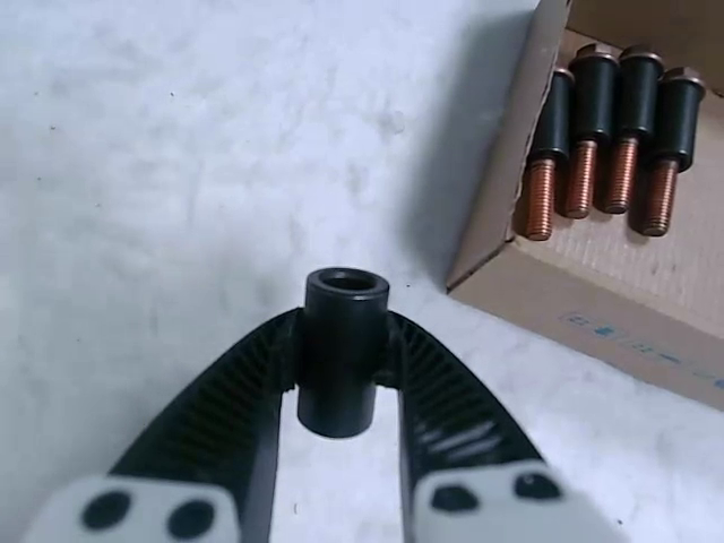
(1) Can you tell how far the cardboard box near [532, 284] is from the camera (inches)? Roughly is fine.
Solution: 6 in
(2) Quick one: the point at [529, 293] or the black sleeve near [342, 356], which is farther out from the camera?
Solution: the point at [529, 293]
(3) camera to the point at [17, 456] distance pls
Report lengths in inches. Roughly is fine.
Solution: 6 in
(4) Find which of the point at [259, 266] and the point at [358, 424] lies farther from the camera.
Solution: the point at [259, 266]
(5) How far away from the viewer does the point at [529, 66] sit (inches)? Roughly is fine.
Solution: 8 in
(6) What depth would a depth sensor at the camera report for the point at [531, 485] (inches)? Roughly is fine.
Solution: 3 in
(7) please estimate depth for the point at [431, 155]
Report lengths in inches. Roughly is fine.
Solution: 8 in
